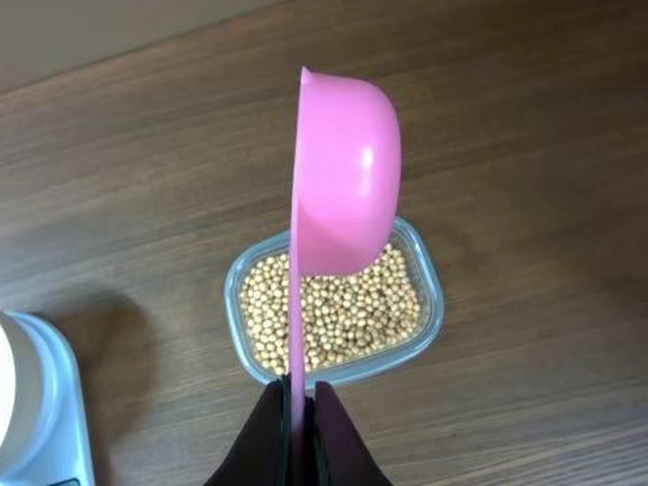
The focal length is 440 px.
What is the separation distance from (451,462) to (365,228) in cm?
32.2

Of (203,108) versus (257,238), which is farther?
(203,108)

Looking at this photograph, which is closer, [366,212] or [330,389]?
[330,389]

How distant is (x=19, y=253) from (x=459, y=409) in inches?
17.73

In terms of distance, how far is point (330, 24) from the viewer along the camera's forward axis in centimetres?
48.6

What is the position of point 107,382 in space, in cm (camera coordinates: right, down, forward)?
(-20.0, 12.9, 39.3)

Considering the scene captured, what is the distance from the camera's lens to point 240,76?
1.556 ft

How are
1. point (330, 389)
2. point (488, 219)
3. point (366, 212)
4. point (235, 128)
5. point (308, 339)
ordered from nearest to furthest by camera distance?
point (330, 389), point (366, 212), point (308, 339), point (488, 219), point (235, 128)

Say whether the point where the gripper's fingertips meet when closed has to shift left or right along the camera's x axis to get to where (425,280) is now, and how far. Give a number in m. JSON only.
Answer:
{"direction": "right", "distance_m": 0.081}

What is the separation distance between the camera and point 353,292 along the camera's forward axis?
14.37 inches

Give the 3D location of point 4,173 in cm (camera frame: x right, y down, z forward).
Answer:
(-34.9, -7.6, 45.7)

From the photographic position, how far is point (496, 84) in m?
0.456

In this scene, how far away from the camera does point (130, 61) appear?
0.487 meters

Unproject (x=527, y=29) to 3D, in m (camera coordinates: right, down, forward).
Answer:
(0.215, -0.227, 0.471)

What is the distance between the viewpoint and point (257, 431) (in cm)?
6.9

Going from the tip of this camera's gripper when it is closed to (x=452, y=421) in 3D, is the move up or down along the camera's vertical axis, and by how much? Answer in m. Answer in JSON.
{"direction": "down", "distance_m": 0.115}

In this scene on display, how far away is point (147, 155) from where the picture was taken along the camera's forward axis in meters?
0.454

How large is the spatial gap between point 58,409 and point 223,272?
184 millimetres

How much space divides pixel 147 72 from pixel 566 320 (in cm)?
49.4

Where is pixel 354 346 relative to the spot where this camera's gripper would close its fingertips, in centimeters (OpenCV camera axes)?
(2.9, 4.6, 24.8)

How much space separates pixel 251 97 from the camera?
0.466 meters

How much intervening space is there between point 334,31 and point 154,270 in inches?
12.66

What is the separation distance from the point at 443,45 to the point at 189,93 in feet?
0.914

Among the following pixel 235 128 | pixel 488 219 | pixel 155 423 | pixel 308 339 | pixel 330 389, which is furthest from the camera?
pixel 235 128

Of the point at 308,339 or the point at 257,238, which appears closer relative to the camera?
the point at 308,339

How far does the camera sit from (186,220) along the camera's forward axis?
432mm

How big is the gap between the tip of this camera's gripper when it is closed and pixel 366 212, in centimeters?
5.0
